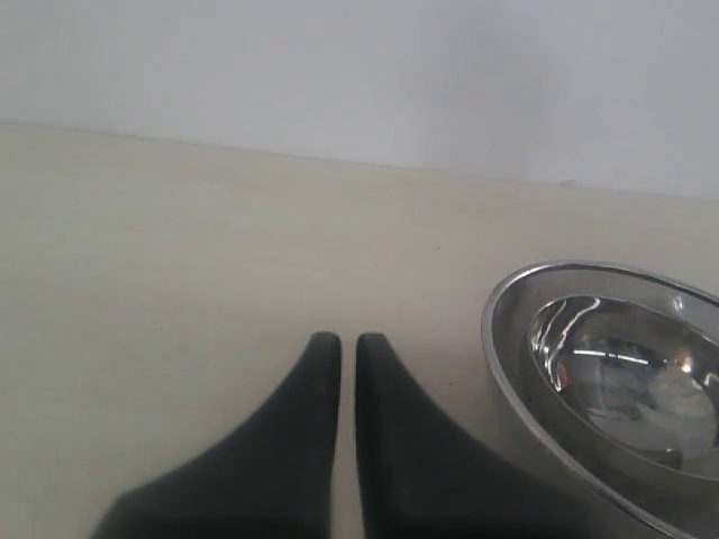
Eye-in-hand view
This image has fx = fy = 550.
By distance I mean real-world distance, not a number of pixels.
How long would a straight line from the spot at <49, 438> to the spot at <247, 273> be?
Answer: 19.5 cm
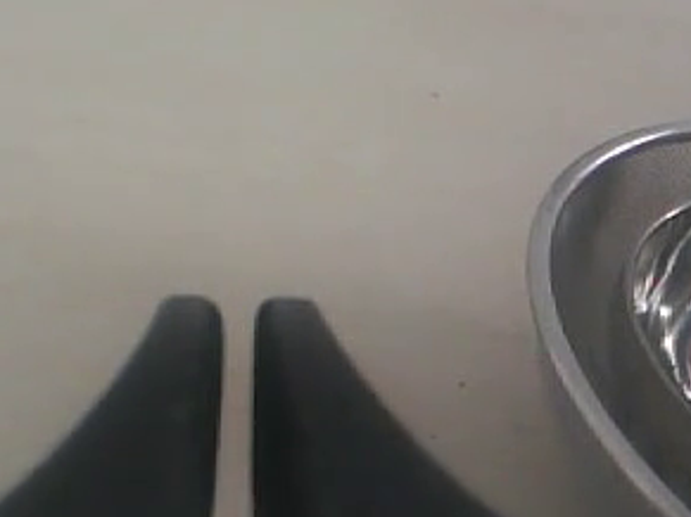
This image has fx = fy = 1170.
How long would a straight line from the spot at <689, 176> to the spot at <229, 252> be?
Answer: 16.1 cm
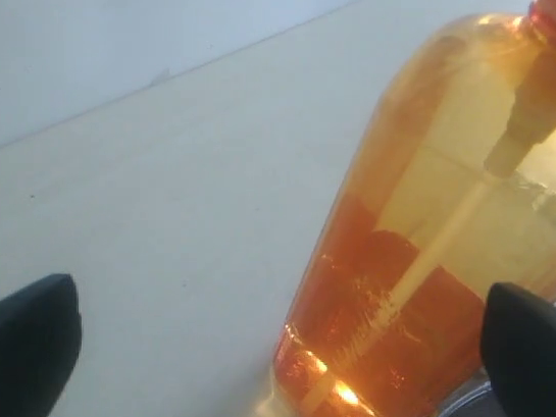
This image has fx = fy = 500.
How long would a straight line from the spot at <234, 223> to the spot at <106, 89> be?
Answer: 14.8 cm
